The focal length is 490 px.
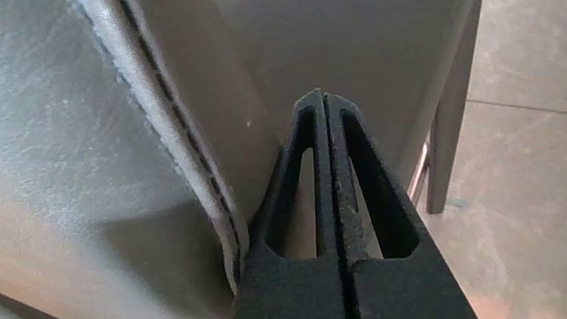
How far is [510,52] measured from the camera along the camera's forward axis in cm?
97.1

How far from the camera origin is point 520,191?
0.802 m

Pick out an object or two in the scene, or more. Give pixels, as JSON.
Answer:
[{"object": "backrest", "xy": [148, 66]}]

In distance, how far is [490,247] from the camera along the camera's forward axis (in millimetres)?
761

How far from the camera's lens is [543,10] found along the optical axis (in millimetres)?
1016

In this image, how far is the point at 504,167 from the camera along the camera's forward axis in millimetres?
830

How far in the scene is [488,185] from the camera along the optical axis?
81.9 cm

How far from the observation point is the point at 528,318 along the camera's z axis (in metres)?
0.694

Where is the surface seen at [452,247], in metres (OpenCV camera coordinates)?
(0.261, 0.135, 0.773)

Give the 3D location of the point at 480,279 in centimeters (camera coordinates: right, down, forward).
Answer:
(29.1, 17.7, 73.8)

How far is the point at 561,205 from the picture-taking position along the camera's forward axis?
774 mm

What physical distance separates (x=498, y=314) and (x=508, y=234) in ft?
0.411
